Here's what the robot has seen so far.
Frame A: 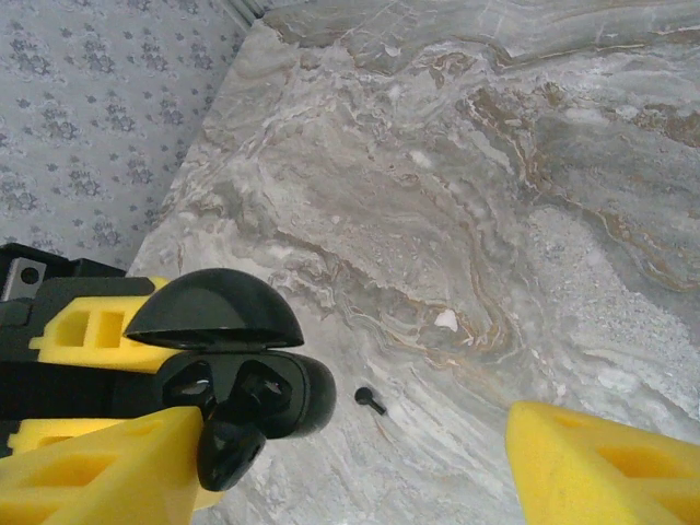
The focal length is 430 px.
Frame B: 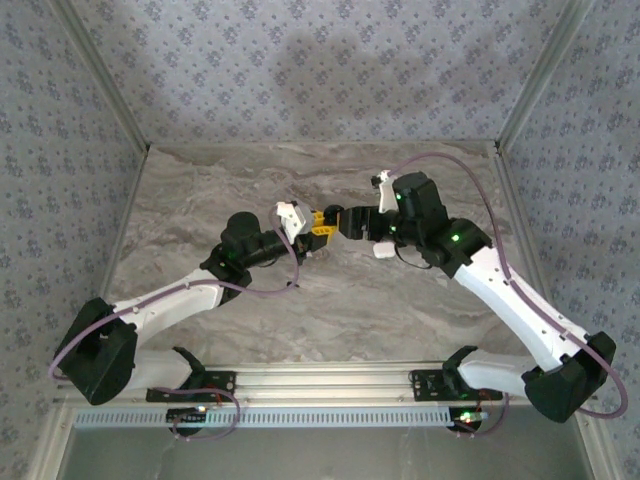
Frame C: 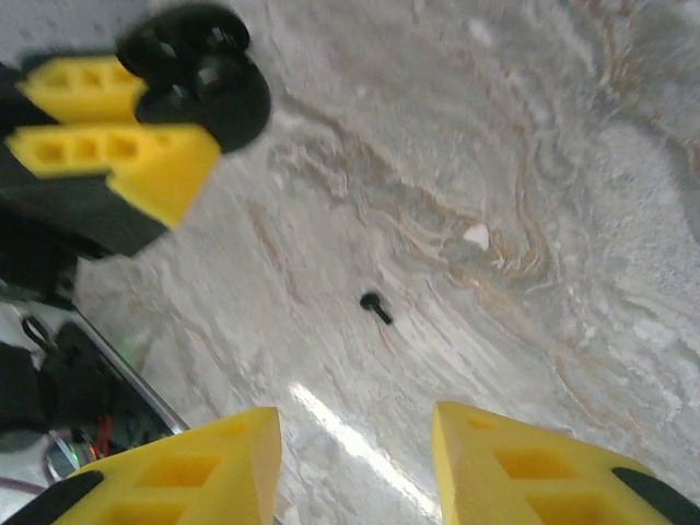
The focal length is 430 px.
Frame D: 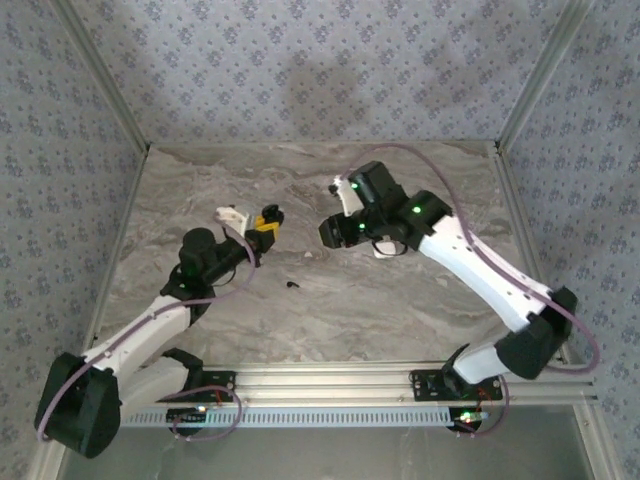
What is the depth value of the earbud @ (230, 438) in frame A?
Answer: Around 89 mm.
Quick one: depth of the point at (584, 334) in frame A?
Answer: 319 mm.
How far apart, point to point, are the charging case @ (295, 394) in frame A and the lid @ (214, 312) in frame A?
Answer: Best guess: 26 mm.
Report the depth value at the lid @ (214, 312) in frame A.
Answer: 92 mm, roughly.
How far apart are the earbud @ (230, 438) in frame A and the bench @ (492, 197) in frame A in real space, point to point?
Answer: About 360 mm apart.
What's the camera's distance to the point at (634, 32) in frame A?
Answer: The point at (634, 32) in frame A sits about 384 mm away.
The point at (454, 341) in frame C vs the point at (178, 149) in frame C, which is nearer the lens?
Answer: The point at (178, 149) in frame C is closer.
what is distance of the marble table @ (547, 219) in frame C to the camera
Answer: Roughly 318 mm.
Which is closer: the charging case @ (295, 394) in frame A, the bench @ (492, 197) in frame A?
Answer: I'd say the charging case.
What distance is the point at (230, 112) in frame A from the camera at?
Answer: Depth: 687 mm.
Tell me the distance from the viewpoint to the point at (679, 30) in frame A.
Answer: It's roughly 364 mm from the lens.
